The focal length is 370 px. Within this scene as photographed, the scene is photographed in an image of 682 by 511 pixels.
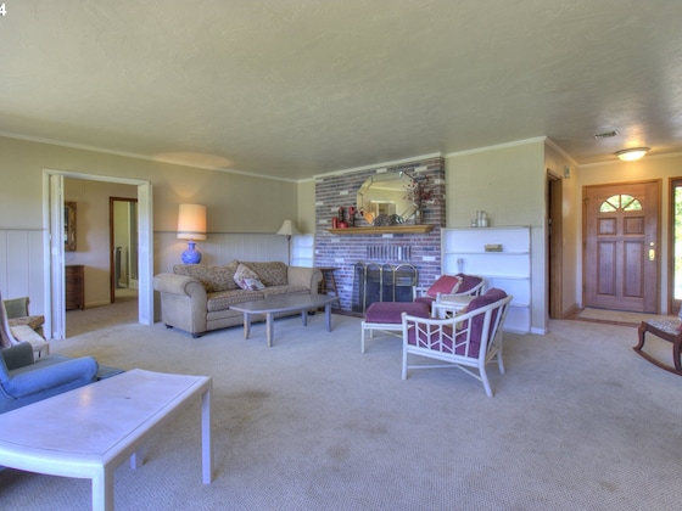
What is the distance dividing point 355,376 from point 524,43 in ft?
8.60

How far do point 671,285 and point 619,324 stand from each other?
1.33 metres

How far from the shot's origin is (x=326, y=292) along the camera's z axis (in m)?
6.29

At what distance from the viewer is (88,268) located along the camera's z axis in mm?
6664

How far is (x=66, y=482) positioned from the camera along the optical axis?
5.67ft

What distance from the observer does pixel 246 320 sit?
4.18m

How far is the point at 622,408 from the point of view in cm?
248

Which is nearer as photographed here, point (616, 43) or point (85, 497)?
point (85, 497)

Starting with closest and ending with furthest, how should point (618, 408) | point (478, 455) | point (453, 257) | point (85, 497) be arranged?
point (85, 497)
point (478, 455)
point (618, 408)
point (453, 257)

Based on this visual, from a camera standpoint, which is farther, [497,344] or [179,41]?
[497,344]

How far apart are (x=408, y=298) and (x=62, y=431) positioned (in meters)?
4.57

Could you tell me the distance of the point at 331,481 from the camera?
1.73 m

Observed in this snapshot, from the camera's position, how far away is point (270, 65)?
250cm

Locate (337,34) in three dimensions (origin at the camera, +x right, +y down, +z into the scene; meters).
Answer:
(-0.02, -1.27, 2.13)

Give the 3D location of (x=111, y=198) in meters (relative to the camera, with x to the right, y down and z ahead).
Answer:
(-4.28, -1.06, 6.91)

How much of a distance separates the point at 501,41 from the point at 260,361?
3.08m

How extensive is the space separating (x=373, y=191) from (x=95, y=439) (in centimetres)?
502

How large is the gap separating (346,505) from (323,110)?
9.79 ft

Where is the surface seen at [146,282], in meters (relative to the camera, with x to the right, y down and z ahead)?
(-2.67, 0.38, 5.10)

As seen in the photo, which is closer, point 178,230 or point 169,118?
point 169,118

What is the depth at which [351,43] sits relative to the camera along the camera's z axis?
2.22 meters

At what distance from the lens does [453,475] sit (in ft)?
5.83

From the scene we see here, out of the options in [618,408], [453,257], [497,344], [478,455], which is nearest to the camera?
[478,455]
